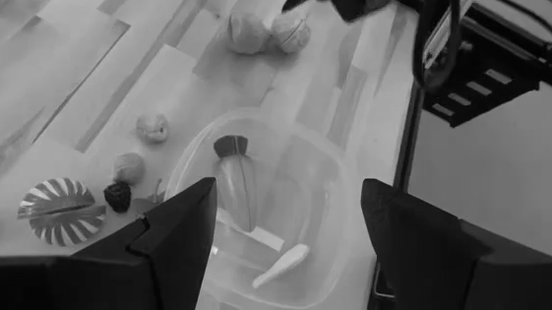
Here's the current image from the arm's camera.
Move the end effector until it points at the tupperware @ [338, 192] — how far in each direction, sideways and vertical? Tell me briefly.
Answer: Jog 8 centimetres to the right and 13 centimetres down.
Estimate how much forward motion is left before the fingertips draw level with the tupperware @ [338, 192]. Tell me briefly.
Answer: Close to 22 centimetres.
